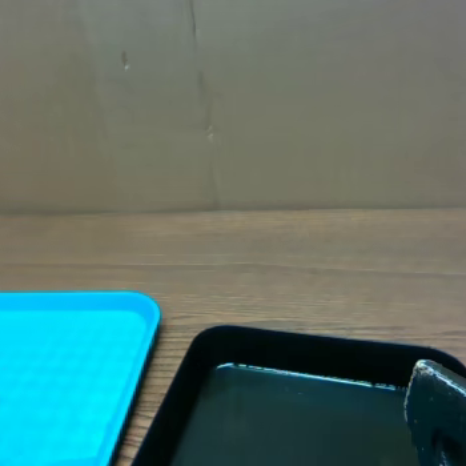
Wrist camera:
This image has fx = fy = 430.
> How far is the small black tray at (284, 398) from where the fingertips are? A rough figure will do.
around 0.25 m
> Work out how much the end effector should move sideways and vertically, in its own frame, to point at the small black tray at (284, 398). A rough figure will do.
right 0.06 m, down 0.18 m
